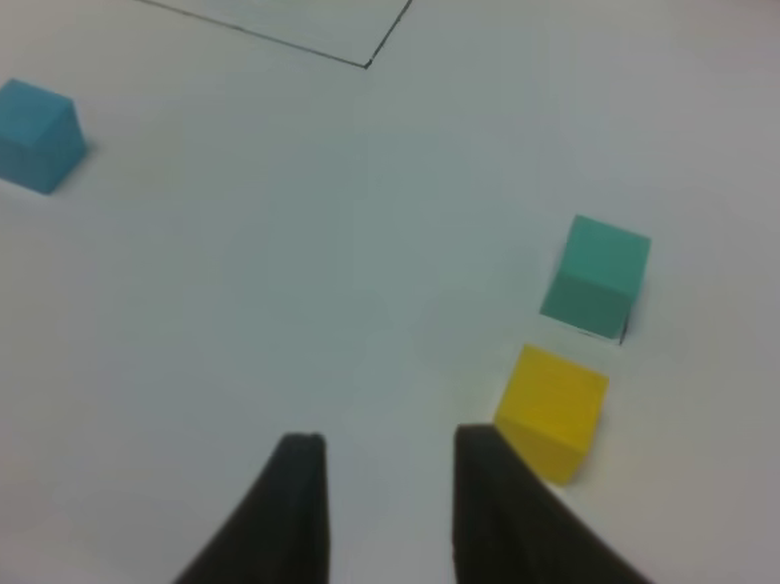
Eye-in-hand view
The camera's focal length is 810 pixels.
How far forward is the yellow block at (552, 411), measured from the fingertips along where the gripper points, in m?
Close to 0.20 m.

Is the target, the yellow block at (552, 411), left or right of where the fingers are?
Going by the photo, right.

